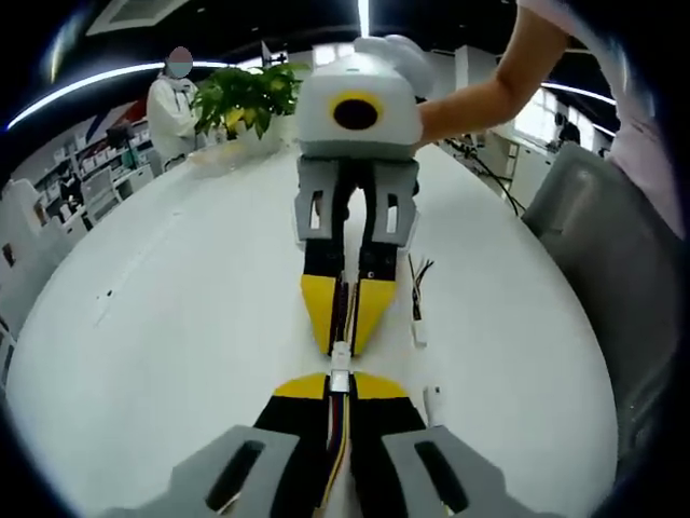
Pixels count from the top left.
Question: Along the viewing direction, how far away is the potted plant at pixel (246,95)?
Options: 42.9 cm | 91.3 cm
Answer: 42.9 cm

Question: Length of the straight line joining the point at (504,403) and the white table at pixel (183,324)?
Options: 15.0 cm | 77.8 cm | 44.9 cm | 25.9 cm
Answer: 25.9 cm

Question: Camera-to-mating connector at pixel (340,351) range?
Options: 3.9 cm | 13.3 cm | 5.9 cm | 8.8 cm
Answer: 13.3 cm

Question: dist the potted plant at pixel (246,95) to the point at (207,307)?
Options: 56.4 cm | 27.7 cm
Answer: 56.4 cm

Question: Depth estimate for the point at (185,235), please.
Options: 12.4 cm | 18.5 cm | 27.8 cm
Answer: 27.8 cm

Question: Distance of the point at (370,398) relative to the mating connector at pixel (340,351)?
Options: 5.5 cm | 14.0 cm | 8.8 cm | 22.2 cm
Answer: 5.5 cm

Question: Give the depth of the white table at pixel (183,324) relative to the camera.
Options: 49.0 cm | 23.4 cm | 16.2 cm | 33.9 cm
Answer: 16.2 cm

